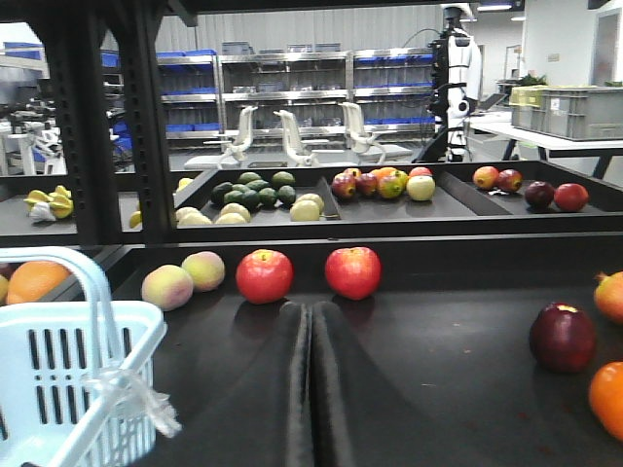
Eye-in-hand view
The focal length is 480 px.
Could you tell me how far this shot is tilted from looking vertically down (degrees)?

72°

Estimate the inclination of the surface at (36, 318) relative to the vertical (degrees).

21°

